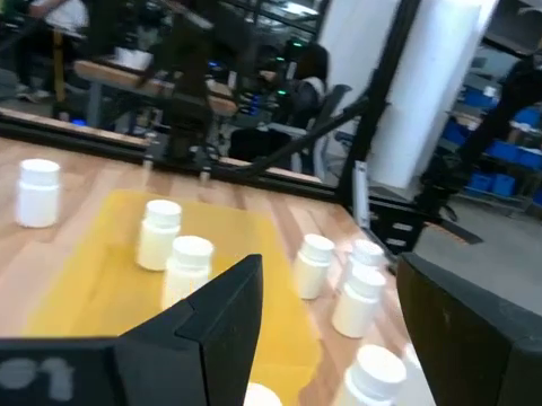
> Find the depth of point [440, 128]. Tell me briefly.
From the lens, point [440, 128] is about 4.234 meters away.
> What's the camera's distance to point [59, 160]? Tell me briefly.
In camera coordinates, point [59, 160] has a depth of 0.634 meters.
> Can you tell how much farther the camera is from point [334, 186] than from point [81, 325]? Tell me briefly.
The additional distance from the camera to point [334, 186], beyond point [81, 325], is 0.552 meters.
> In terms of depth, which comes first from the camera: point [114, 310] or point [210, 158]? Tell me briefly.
Between point [114, 310] and point [210, 158], the lens is nearest to point [114, 310].
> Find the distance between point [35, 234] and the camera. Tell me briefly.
Point [35, 234] sits 0.422 meters from the camera.
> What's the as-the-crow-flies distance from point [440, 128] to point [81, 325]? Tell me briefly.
The Euclidean distance from point [440, 128] to point [81, 325] measures 4.604 meters.
